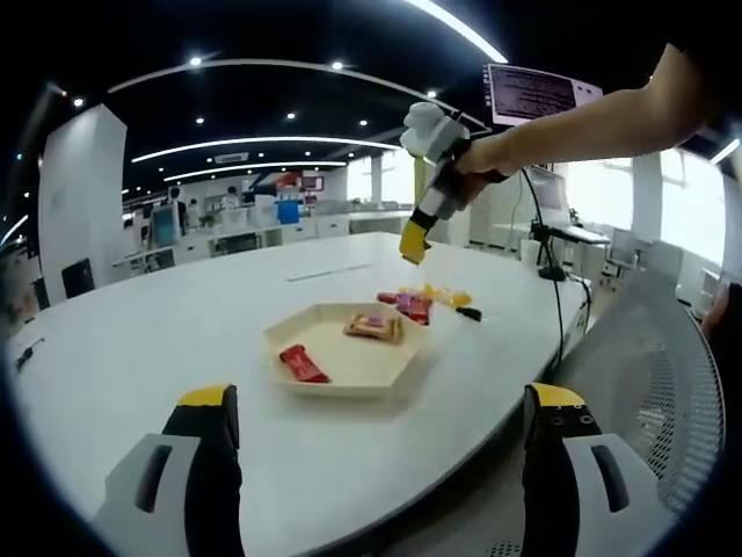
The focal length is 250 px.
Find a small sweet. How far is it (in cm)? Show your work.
Pixel: (379, 327)
Opposite edges: (348, 324), (401, 331)
Span in pixels = √((401 − 348)² + (331 − 324)²) = 53 px
True span ≈ 7.8 cm
Distance from the camera = focal length × true span / span in pixels = 250 × 7.8 / 53 = 36.8 cm
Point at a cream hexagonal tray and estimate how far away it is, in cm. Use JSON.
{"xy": [362, 366], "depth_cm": 28.5}
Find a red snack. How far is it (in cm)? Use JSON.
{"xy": [295, 356], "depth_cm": 27.4}
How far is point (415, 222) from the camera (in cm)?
29.1
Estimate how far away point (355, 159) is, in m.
5.305
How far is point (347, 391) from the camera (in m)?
0.225
